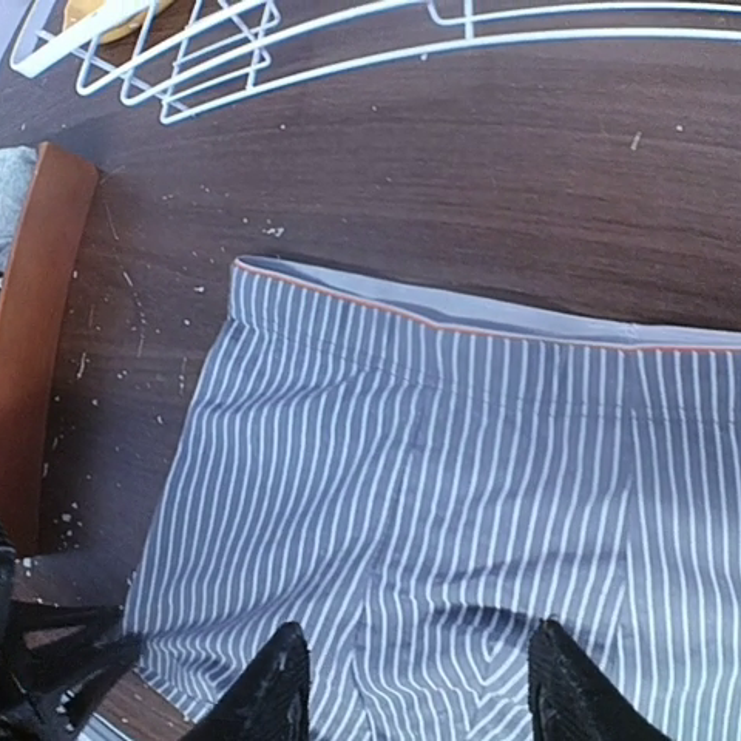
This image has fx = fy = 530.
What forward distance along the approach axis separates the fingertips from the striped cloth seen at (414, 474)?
Approx. 4.2 inches.
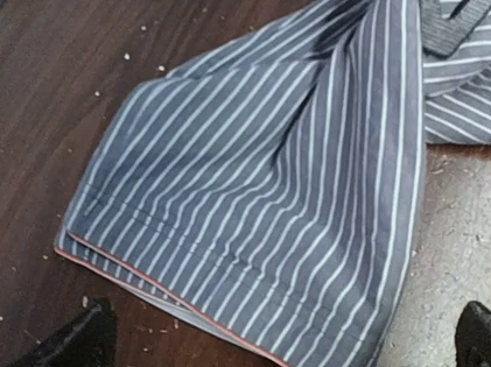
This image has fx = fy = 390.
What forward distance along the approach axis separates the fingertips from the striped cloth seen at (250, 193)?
Approx. 3.1 inches.
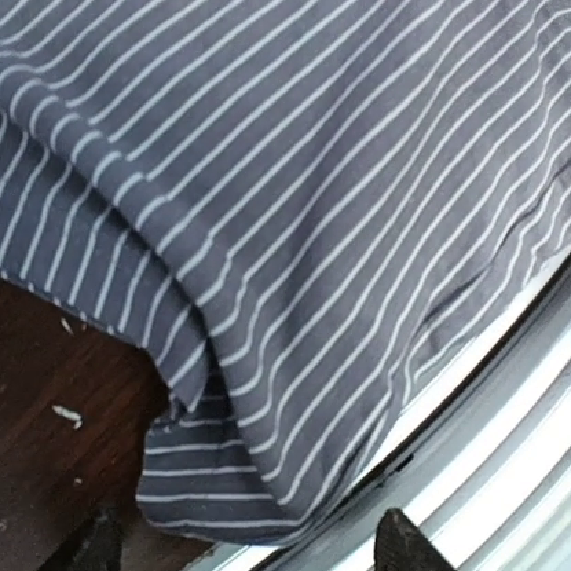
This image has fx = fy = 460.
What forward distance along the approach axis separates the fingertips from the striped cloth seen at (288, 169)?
Approx. 1.8 inches.
